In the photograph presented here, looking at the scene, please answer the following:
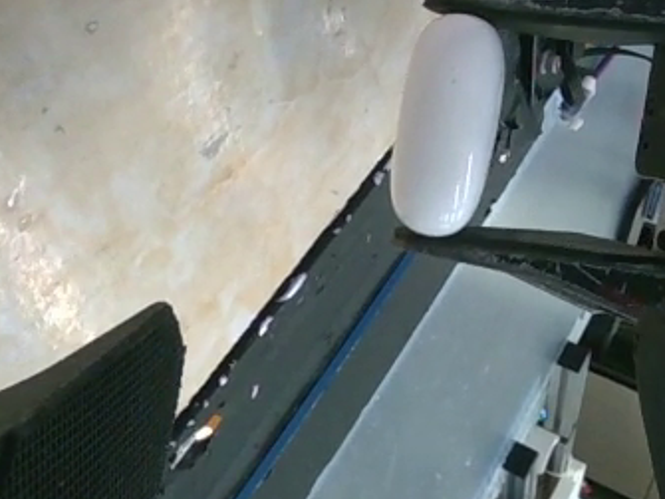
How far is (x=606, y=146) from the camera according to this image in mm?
676

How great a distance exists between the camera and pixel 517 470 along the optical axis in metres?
0.79

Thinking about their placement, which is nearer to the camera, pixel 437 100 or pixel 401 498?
pixel 437 100

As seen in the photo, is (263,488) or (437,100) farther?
(263,488)

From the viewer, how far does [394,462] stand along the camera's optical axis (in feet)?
1.60

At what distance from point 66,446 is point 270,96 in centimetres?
16.7

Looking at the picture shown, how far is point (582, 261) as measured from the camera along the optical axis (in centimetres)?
20.1

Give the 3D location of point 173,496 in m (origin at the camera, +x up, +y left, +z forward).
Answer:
(-0.081, 0.052, 0.293)

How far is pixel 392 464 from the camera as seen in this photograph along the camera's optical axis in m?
0.48

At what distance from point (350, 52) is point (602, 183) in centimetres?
50.0

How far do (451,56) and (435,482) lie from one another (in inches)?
17.52

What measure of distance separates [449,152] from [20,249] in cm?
9.6

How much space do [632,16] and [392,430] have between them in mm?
310

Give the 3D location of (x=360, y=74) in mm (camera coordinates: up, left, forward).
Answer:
(60, -10, 295)

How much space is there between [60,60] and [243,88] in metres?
0.07

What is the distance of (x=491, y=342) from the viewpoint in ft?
1.90

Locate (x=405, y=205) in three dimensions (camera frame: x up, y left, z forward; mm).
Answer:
(10, -18, 201)

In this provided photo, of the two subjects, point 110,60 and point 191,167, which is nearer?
point 110,60

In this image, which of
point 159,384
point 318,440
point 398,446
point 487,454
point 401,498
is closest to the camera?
point 159,384

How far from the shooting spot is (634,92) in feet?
2.28

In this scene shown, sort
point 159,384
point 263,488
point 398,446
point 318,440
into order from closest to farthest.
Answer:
point 159,384
point 263,488
point 318,440
point 398,446

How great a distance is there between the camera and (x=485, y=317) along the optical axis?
1.769ft

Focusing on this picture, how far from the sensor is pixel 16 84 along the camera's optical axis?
0.17 metres
